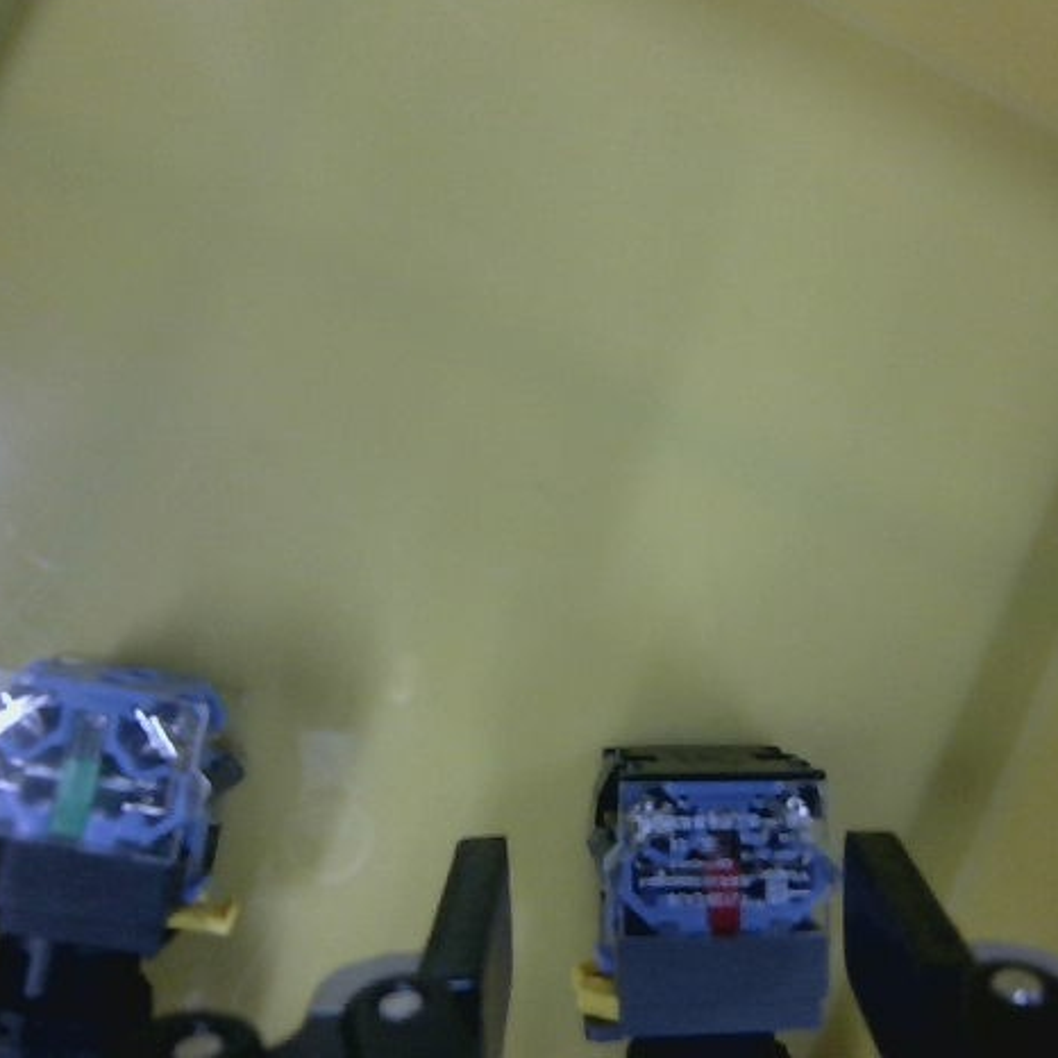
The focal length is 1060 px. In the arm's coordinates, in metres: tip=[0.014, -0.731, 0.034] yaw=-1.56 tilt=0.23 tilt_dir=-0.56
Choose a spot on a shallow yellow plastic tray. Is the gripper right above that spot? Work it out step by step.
Shallow yellow plastic tray: pixel (509, 371)
Spot straight below the gripper: (674, 893)
Gap right in the picture ≈ -0.023 m
Gap up in the picture ≈ 0.085 m
Picture right, in the arm's axes = (cos(yaw), sin(yaw)) = (cos(-1.56), sin(-1.56)) = (0.011, -1.000)
Picture up, in the arm's axes = (-sin(yaw), cos(yaw)) = (1.000, 0.011)
Move = gap right × picture right + gap up × picture up = -0.023 × (0.011, -1.000) + 0.085 × (1.000, 0.011) = (0.085, 0.024) m
New position = tip + move = (0.014, -0.731) + (0.085, 0.024) = (0.099, -0.707) m
Distance to move = √(0.085² + 0.024²) = 0.088 m
Lined up (within 0.02 m)? 0.088 ≥ 0.02, so no
